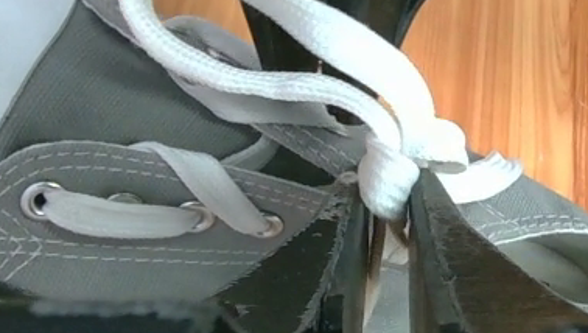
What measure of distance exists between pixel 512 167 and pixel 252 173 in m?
0.069

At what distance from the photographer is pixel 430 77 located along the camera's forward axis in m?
0.255

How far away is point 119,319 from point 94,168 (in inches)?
4.92

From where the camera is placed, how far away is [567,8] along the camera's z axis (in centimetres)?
29.7

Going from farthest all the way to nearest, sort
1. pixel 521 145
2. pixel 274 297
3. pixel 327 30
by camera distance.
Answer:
1. pixel 521 145
2. pixel 327 30
3. pixel 274 297

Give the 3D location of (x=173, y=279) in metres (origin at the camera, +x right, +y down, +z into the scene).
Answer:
(-0.028, 0.026, 0.169)

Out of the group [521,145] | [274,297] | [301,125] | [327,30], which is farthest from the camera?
[521,145]

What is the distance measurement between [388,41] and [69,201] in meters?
0.078

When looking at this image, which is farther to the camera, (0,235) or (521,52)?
(521,52)

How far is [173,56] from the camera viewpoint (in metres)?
0.129

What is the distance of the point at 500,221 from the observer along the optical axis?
0.566ft

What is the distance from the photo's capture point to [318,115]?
154 millimetres

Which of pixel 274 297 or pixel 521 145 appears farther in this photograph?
pixel 521 145

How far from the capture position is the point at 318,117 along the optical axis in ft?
0.505

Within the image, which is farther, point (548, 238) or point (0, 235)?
point (548, 238)

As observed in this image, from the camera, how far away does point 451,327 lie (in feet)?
0.223

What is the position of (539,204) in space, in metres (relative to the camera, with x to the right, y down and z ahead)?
(0.067, 0.011, 0.177)

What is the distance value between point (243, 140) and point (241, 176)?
0.012m

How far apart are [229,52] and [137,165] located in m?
0.036

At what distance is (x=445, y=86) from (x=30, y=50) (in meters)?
0.154

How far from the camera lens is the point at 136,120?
16.3cm

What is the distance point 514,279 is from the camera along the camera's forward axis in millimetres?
86

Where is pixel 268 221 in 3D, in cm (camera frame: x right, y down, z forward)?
(-0.5, 1.3, 16.3)
